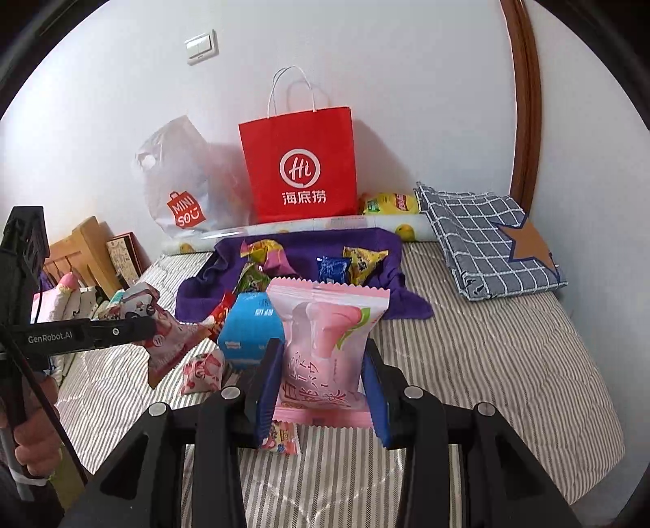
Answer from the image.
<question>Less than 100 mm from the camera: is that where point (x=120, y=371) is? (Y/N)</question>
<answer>N</answer>
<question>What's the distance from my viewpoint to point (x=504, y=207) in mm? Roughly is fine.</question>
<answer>448 mm</answer>
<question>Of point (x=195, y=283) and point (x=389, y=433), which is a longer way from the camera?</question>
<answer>point (x=195, y=283)</answer>
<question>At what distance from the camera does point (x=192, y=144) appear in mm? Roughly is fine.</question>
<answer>428 mm</answer>
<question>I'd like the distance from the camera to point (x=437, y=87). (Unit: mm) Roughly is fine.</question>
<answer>401 mm</answer>
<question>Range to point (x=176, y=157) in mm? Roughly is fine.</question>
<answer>414 mm</answer>
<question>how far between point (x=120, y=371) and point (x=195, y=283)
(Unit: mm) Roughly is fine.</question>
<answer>205 mm</answer>
